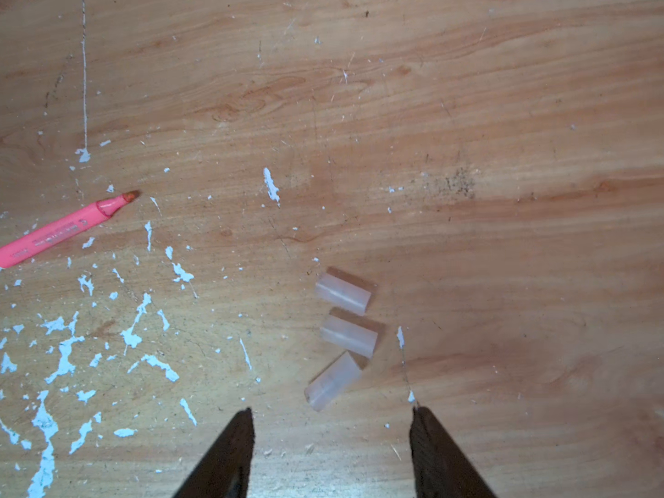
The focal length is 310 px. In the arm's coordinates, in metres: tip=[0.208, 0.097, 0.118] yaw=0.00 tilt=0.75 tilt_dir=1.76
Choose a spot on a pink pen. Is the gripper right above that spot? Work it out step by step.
Pink pen: at (60, 230)
Where the gripper would land: (359, 379)
Offset right in the image: about -0.230 m
Offset up in the image: about 0.102 m
Image right, in the arm's axes = (cos(yaw), sin(yaw)) = (cos(0.00), sin(0.00)) = (1.000, 0.000)
Image up, in the arm's axes = (-sin(yaw), cos(yaw)) = (0.000, 1.000)
Move = offset right * image right + offset up * image up = -0.230 * (1.000, 0.000) + 0.102 * (0.000, 1.000) = (-0.230, 0.102) m
New position = tip + move = (0.208, 0.097) + (-0.230, 0.102) = (-0.022, 0.199) m
Distance to move = sqrt((-0.230)^2 + 0.102^2) = 0.252 m
Lined up (within 0.02 m)? 0.252 >= 0.02, so no
